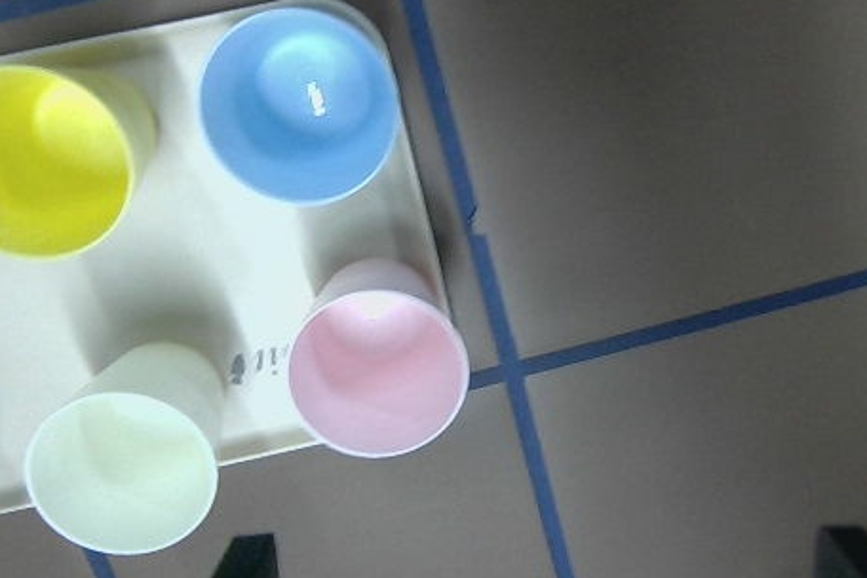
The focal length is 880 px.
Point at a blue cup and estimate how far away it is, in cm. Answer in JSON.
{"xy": [301, 101], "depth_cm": 38.2}
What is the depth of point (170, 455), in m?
0.393
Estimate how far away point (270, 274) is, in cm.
43.9
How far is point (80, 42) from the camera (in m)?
0.396
